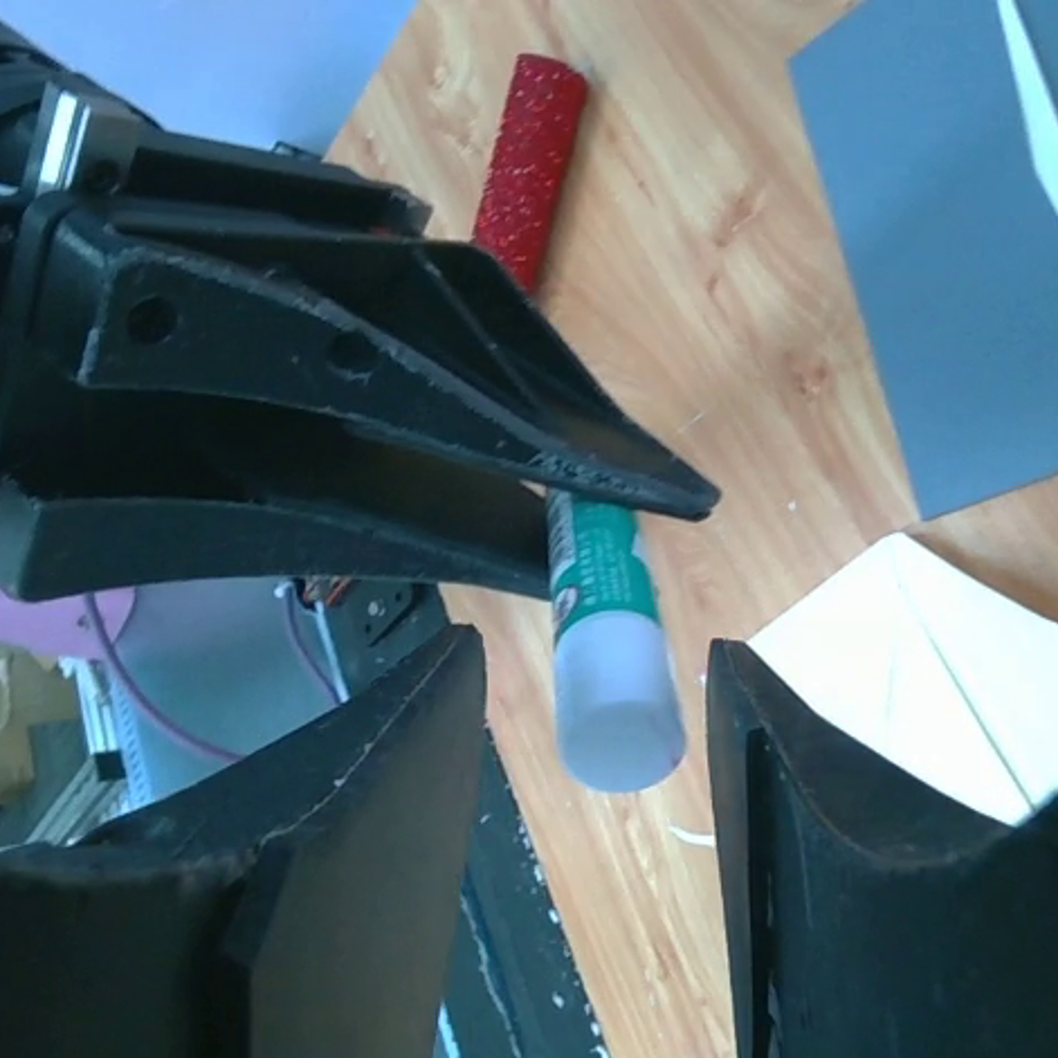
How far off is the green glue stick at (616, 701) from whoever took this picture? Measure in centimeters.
It's about 14.5 centimeters away.
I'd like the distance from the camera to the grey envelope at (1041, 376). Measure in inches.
About 13.8 inches from the camera.
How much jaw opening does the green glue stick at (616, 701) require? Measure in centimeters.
Looks like 1.8 centimeters.
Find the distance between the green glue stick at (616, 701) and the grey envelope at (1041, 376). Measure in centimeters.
roughly 26.9 centimeters
